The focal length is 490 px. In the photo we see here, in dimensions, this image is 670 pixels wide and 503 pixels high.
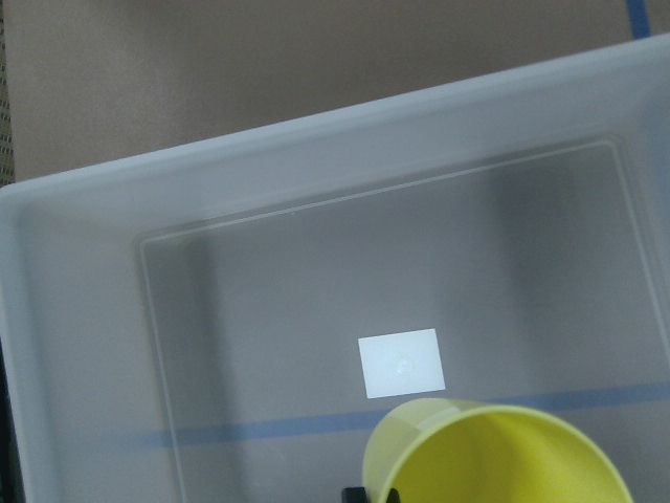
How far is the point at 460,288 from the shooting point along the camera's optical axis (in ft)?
0.925

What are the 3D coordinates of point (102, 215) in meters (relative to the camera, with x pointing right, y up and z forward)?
(-0.124, 0.021, 0.259)

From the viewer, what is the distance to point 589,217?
277 mm

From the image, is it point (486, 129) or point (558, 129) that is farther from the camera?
point (558, 129)

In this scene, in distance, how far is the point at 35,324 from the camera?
216 millimetres

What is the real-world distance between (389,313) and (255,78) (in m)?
0.168

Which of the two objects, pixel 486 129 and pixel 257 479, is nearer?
pixel 486 129

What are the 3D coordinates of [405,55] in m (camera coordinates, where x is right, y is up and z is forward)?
(0.043, 0.121, 0.296)

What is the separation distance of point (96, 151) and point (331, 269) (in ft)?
0.562

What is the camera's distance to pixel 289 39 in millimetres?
306

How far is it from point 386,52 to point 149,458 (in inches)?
10.91

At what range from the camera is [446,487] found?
0.225m

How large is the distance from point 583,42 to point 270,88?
18.9 centimetres

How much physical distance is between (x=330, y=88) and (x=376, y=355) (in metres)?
0.164

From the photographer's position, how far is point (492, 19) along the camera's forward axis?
0.292 m

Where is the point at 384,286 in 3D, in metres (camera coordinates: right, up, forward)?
(0.029, -0.019, 0.287)

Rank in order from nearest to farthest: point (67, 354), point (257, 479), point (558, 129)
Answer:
point (67, 354) < point (558, 129) < point (257, 479)

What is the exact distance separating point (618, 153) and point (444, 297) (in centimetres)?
12.9

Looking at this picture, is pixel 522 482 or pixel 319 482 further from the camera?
pixel 319 482

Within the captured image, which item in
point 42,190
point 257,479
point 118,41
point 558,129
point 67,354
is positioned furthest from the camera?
point 118,41

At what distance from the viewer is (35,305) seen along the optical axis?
0.219 meters

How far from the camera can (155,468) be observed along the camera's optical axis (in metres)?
0.281

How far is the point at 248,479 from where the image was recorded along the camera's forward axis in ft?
0.942
